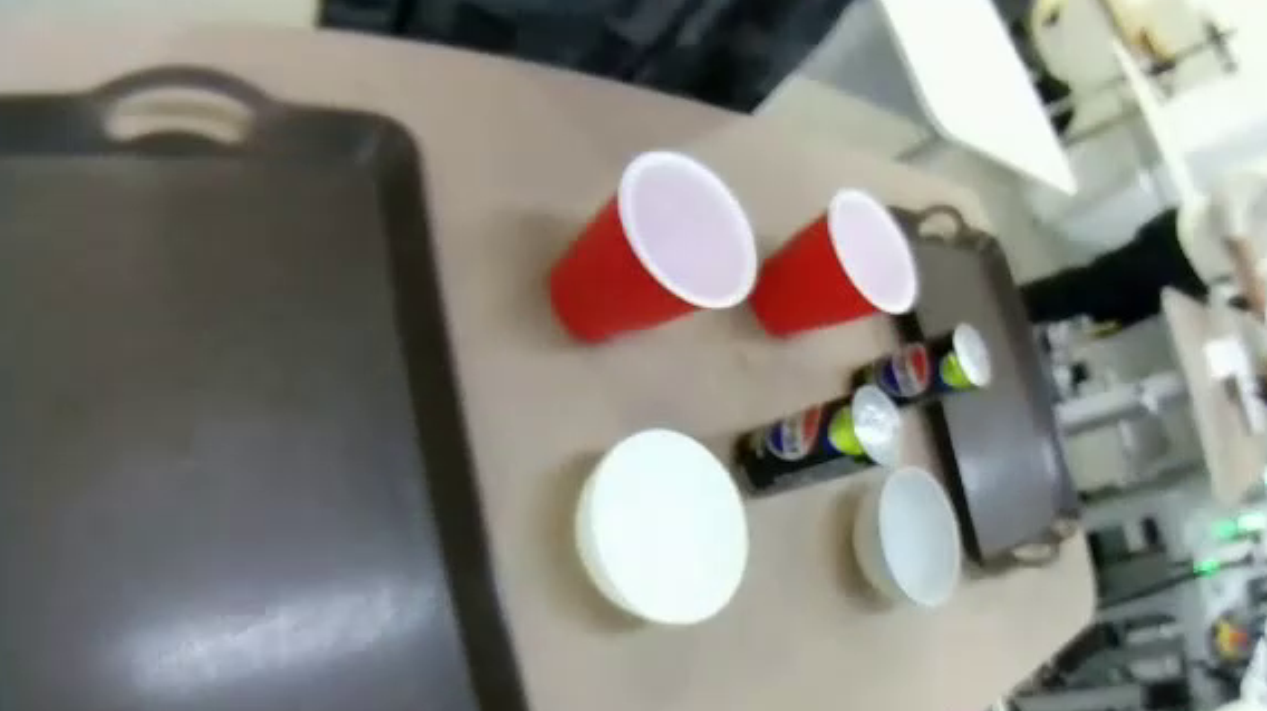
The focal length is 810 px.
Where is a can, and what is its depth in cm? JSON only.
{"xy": [835, 437], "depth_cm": 50.8}
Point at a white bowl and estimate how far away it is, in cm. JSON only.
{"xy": [904, 536], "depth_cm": 63.8}
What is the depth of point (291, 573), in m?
0.354
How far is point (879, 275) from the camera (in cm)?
58.6
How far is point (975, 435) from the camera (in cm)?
84.2
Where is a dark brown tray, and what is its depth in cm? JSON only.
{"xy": [244, 638], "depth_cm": 33.0}
